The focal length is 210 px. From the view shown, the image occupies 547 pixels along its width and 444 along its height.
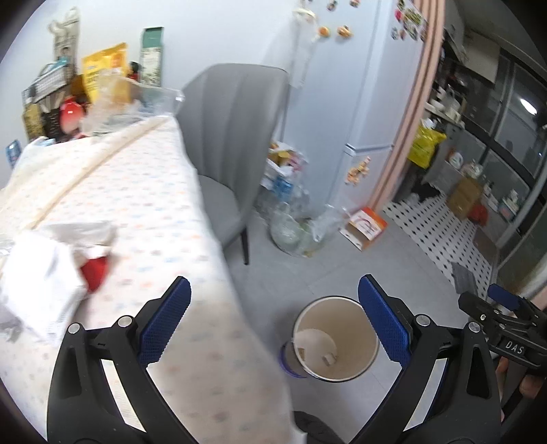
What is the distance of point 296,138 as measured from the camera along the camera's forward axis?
46.75 inches

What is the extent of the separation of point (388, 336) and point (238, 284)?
3.199 feet

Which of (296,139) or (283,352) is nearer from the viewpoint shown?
(283,352)

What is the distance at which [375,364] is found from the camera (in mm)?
734

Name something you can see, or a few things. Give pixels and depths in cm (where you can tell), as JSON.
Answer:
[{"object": "crumpled white wrapper", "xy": [44, 273]}, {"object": "bin", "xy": [357, 328], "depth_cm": 53.8}, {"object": "dotted tablecloth", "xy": [154, 205], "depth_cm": 25.4}]

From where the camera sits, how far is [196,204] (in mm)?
274

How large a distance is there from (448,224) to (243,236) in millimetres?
2064

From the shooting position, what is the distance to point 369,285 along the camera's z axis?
0.309 ft

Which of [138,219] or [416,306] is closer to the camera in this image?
[138,219]

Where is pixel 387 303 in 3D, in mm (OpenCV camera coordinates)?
(50, 37, 77)

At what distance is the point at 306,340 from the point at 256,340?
1.870 ft

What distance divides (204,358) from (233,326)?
0.040m

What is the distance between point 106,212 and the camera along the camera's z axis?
0.759ft

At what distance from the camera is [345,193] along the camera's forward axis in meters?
1.091

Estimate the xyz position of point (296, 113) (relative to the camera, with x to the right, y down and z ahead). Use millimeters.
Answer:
(135, -607, 1102)

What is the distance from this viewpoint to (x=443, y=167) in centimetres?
201.3

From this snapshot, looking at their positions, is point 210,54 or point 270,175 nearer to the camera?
point 210,54

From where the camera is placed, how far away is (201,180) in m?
0.806
